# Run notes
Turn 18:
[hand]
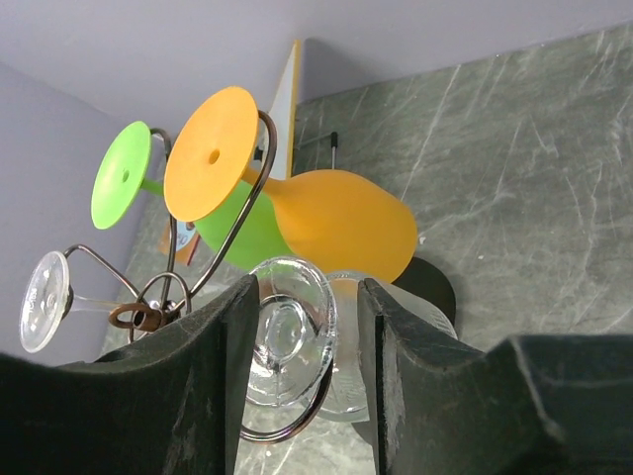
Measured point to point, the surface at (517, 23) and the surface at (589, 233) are 25.8 centimeters apart.
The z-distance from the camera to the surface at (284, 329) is 14.5 centimeters.
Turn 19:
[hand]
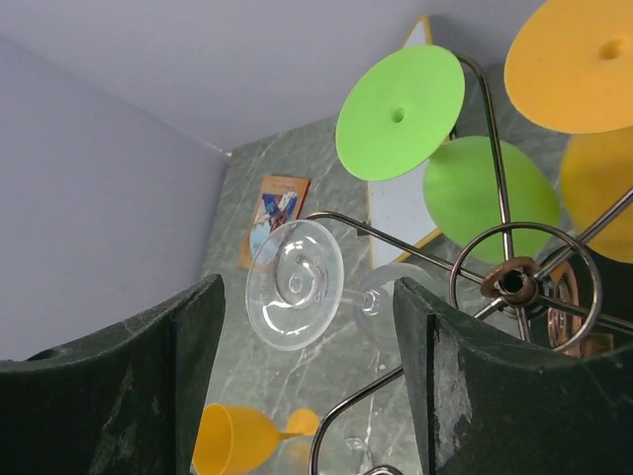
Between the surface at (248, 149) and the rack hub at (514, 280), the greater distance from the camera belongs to the surface at (248, 149).
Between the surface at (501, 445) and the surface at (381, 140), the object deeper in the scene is the surface at (381, 140).
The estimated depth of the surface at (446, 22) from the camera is 51.1 centimeters.
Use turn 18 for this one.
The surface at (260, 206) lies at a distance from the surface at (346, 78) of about 39.6 centimeters.
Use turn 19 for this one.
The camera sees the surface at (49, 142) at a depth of 71.6 centimeters.
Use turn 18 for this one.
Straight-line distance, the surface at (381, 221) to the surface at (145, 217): 84.6 centimeters.
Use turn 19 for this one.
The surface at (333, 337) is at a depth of 60.0 centimeters.
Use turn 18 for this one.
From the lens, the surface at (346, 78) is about 62.1 centimeters away.
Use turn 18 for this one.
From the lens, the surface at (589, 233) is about 37.9 centimeters away.
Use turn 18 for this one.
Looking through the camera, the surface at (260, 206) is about 31.0 centimeters away.
